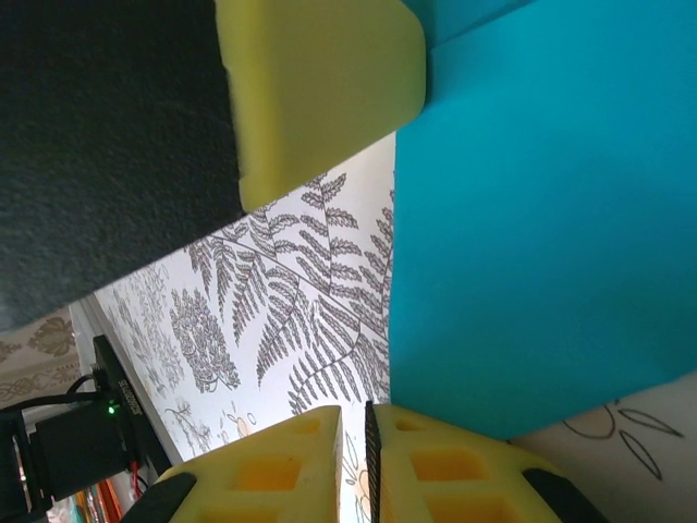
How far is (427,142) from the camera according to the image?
75mm

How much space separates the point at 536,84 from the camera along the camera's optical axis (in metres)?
0.060

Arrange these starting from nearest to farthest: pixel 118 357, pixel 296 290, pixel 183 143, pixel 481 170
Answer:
pixel 183 143 → pixel 481 170 → pixel 296 290 → pixel 118 357

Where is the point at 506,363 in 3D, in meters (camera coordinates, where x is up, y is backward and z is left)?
(-0.017, -0.072, -0.027)

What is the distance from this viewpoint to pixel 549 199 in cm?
6.2

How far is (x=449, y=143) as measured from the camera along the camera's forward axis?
0.237 ft

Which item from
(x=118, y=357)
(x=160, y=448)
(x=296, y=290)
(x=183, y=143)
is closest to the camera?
(x=183, y=143)

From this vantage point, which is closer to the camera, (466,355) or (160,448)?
(466,355)

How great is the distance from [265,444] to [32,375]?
0.717 m

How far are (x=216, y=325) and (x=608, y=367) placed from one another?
0.147m

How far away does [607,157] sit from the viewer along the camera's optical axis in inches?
2.16

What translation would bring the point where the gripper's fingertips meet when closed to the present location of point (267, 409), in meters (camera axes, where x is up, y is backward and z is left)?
(-0.018, -0.059, 0.032)

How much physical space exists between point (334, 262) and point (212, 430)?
0.147 meters

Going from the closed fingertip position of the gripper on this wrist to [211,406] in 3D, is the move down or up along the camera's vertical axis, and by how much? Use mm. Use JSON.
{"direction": "down", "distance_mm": 34}

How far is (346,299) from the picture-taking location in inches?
4.07

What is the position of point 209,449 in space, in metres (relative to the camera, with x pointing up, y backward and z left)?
(-0.098, -0.219, 0.074)

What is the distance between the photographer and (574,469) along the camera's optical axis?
6.7 centimetres

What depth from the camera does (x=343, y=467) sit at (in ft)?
0.394

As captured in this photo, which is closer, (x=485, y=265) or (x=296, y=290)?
(x=485, y=265)

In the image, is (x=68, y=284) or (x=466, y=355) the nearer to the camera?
(x=68, y=284)

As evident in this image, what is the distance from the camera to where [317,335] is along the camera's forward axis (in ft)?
0.383

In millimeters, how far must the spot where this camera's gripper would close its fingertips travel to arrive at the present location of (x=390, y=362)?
15

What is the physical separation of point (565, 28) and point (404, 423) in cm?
6.8

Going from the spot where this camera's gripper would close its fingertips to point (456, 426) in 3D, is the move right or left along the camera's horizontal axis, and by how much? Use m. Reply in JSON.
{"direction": "right", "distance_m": 0.019}

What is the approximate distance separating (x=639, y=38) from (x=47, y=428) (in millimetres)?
402

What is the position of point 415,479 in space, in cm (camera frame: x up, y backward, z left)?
(-3.1, -6.1, -0.9)

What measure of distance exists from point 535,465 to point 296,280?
0.247 ft
